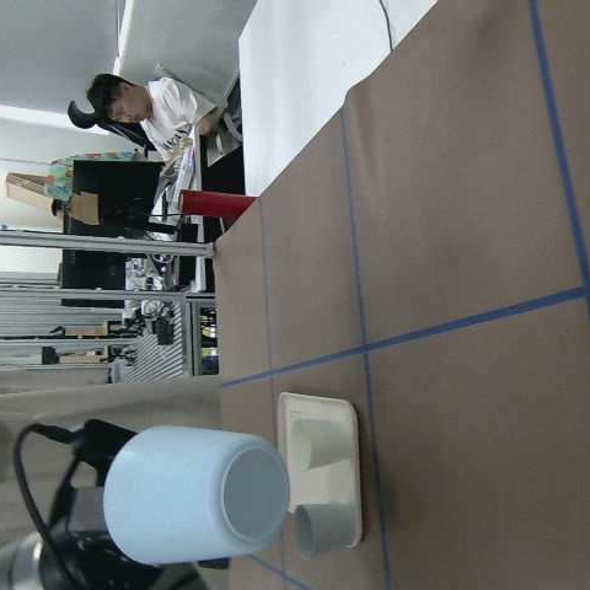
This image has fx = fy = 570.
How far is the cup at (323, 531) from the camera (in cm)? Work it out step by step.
True size ≈ 9.5 cm
Edges: (295, 531), (355, 531)
Apparent size = 355 - 295 = 60 px
Depth = focal length · true size / apparent size = 570 · 9.5 / 60 = 90.2 cm
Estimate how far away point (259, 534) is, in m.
0.334
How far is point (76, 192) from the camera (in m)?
2.210
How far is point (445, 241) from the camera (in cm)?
68.3
